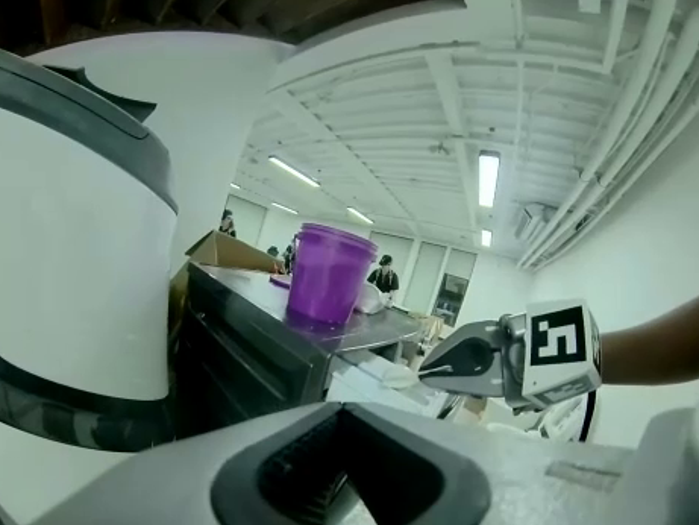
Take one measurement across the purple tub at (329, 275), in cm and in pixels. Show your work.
Actual size ≈ 13.2 cm
Edges: (293, 270), (361, 283)
Apparent size = sqrt((361 - 293)^2 + (283 - 270)^2) = 69 px
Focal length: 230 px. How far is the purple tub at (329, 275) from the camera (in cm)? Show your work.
Depth = focal length * actual size / apparent size = 230 * 13.2 / 69 = 44.0 cm
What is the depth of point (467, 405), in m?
2.366
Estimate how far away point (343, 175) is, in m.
3.878
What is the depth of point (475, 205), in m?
3.027
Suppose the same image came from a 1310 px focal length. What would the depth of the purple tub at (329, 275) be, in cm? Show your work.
Depth = focal length * actual size / apparent size = 1310 * 13.2 / 69 = 250.6 cm
